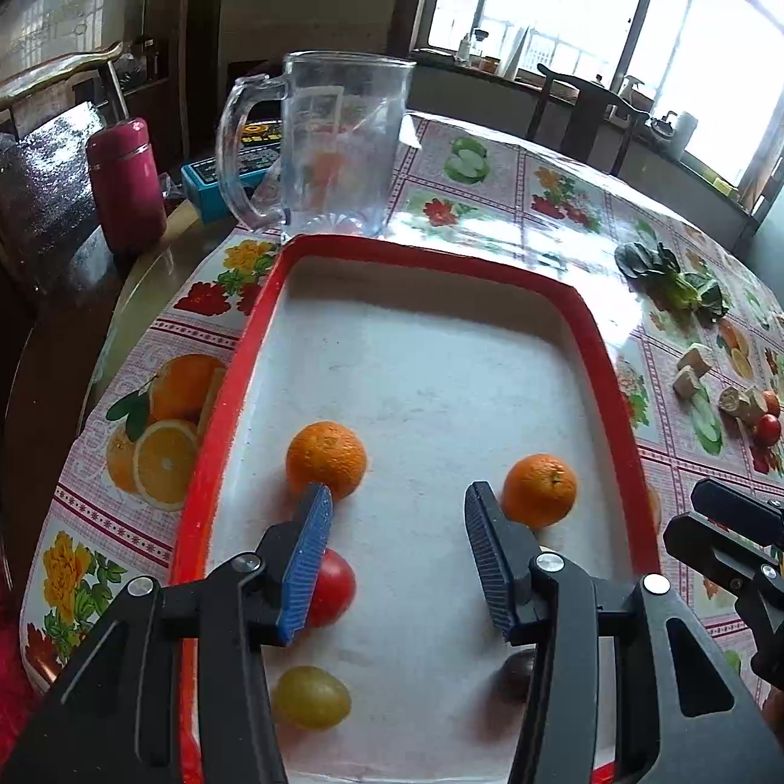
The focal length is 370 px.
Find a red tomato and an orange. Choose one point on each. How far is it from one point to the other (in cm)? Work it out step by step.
Red tomato: pixel (333, 594), depth: about 11.6 cm
Orange: pixel (326, 453), depth: about 14.2 cm
Offset in the image plane: about 4.8 cm
Depth offset = 14.2 - 11.6 = 2.6 cm
Total distance = sqrt(offset in the image plane^2 + depth offset^2) = sqrt(4.8^2 + 2.6^2) = 5.5 cm
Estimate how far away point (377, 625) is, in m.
0.131
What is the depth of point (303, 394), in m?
0.187
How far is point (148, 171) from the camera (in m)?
0.240
